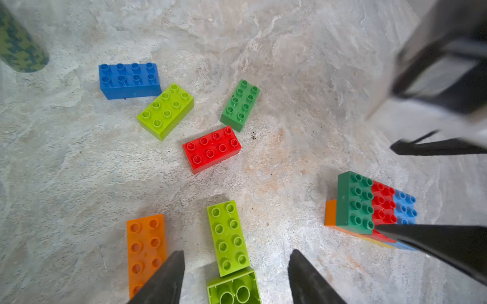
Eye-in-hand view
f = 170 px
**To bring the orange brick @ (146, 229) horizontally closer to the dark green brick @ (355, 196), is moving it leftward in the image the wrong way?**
yes

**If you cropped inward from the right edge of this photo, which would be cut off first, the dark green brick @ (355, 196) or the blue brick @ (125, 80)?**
the dark green brick

